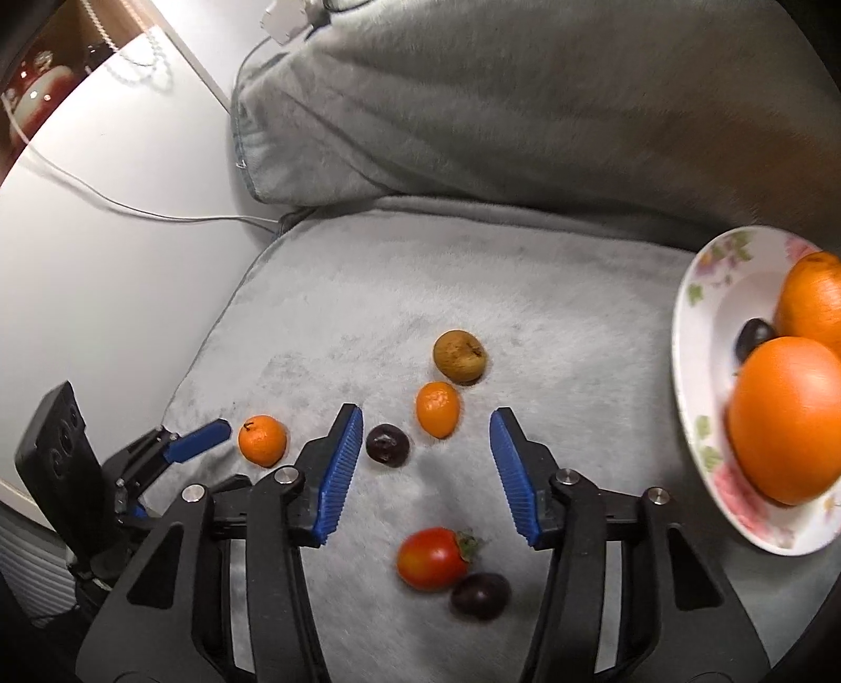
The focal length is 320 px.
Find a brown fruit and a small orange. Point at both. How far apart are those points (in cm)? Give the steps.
Brown fruit: pixel (460, 356), depth ≈ 16.5 cm
Small orange: pixel (436, 404), depth ≈ 15.9 cm
Gap in the image plane ≈ 2.6 cm
Depth gap = 16.5 - 15.9 = 0.6 cm
Distance = sqrt(gap in the image plane^2 + depth gap^2) = sqrt(2.6^2 + 0.6^2) = 2.7 cm
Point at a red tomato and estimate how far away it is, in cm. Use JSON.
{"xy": [433, 558], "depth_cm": 11.2}
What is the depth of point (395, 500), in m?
0.156
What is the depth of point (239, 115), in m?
0.269
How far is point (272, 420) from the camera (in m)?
0.207
